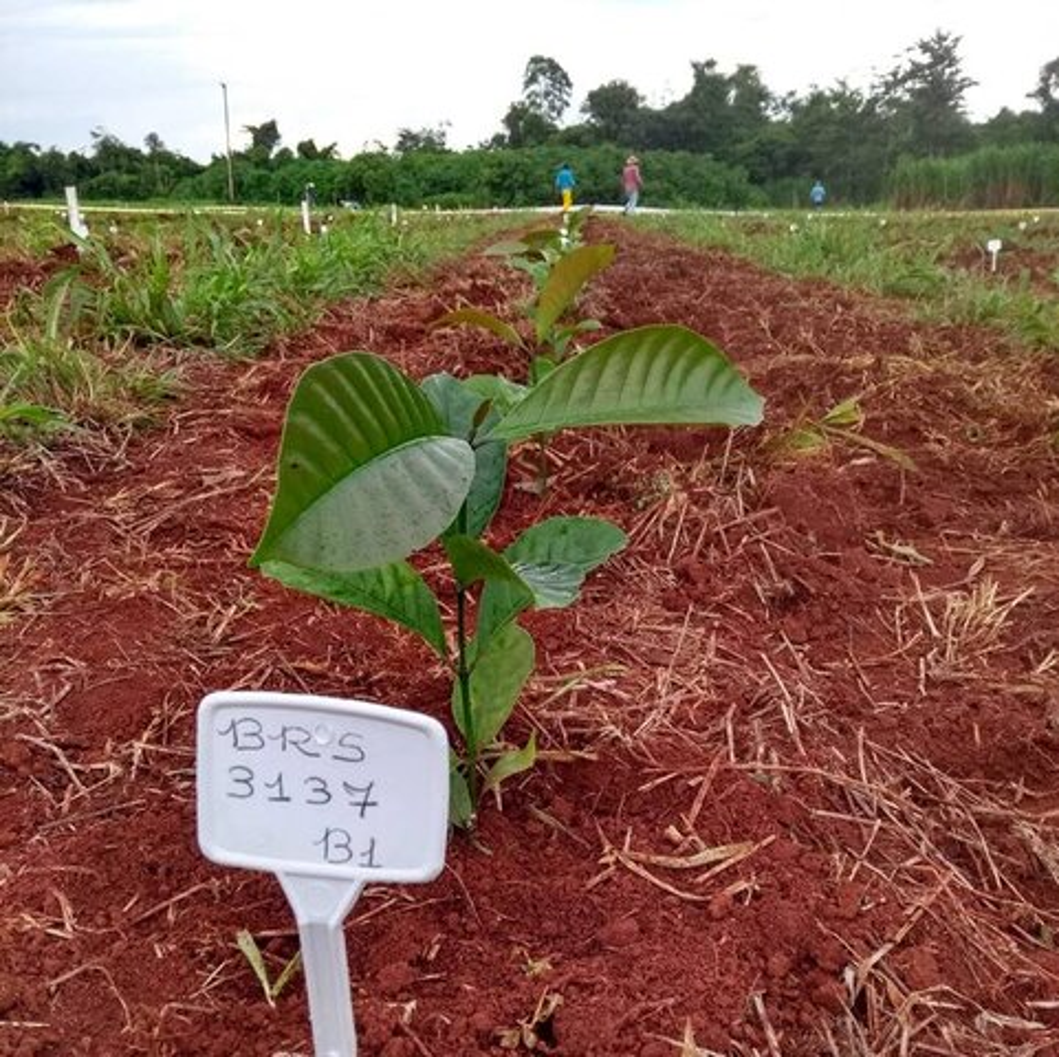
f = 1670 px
How far back from the lens is the white plastic label tag at pixel [322, 787]?
[a] 36 centimetres
[b] 59 centimetres
[c] 94 centimetres
[b] 59 centimetres
Who's farther from the camera here, the small seedling at pixel [454, 489] or the spot at pixel [25, 829]?
[a] the spot at pixel [25, 829]
[b] the small seedling at pixel [454, 489]
[a] the spot at pixel [25, 829]
which one closer to camera, the plant stem at pixel [465, 679] or the spot at pixel [271, 776]?
[a] the plant stem at pixel [465, 679]
[b] the spot at pixel [271, 776]
[b] the spot at pixel [271, 776]
How long would a straight line from the white plastic label tag at pixel [322, 787] to the plant stem at pixel [465, 679] be?
[a] 3 centimetres
[b] 20 centimetres
[c] 6 centimetres
[d] 11 centimetres
[b] 20 centimetres
What distance is there between the small seedling at pixel [454, 489] and the broad green leaf at pixel [637, 386]?
[a] 10 centimetres
[b] 21 centimetres
[c] 44 centimetres
[d] 5 centimetres
[a] 10 centimetres
